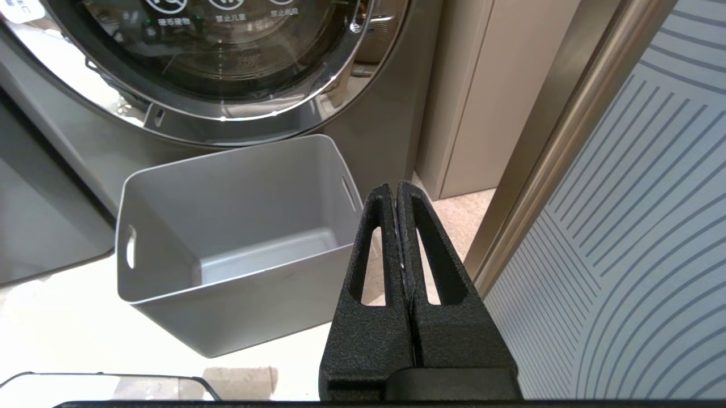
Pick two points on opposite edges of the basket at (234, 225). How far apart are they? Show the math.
Actual span ≈ 36.3 cm
Opposite edges: (218, 153), (262, 342)
Span in the image = √((262 − 218)² + (342 − 153)²) = 194 px
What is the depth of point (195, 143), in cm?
61.6
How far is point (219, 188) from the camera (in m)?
0.693
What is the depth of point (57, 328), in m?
0.736
